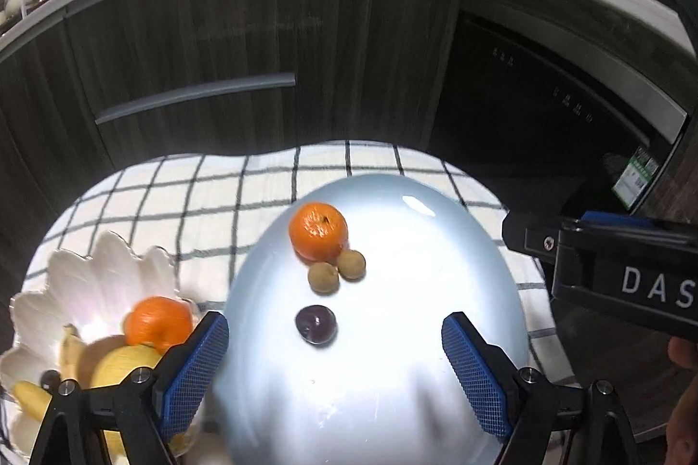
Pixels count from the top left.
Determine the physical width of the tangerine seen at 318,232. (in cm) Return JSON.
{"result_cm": 4.6}
